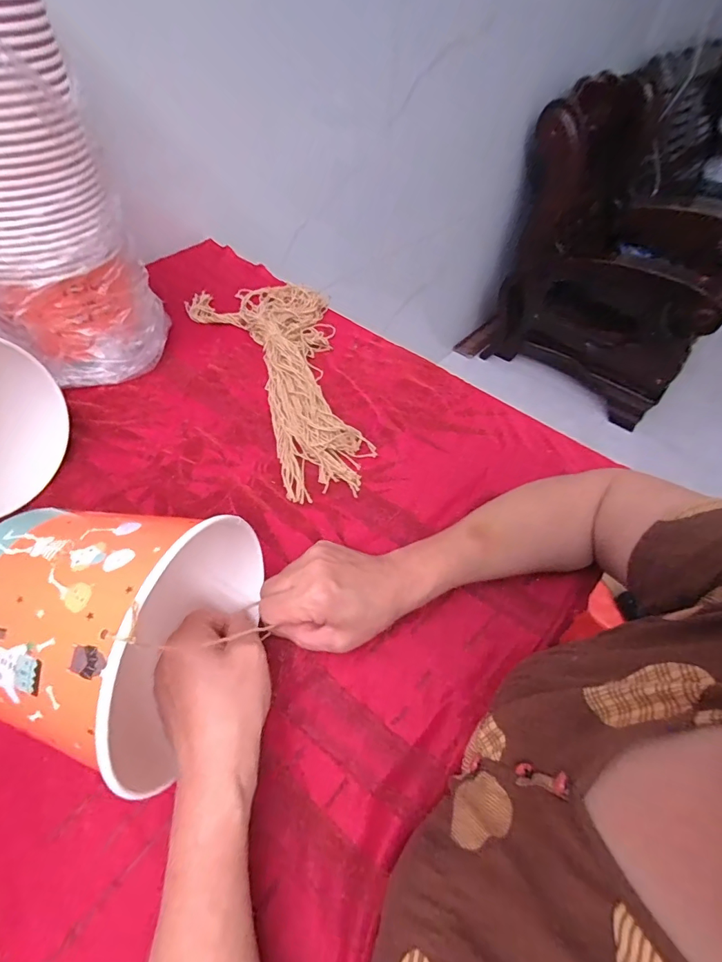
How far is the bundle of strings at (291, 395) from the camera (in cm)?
56.3
